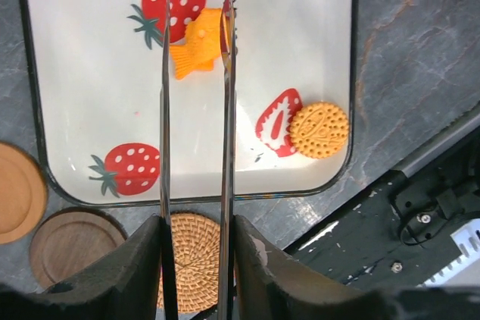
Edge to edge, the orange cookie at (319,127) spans 5 centimeters.
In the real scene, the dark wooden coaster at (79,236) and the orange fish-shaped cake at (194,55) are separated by 18 centimeters, point to point.
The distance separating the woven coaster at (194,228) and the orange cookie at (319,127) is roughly 14 centimeters.
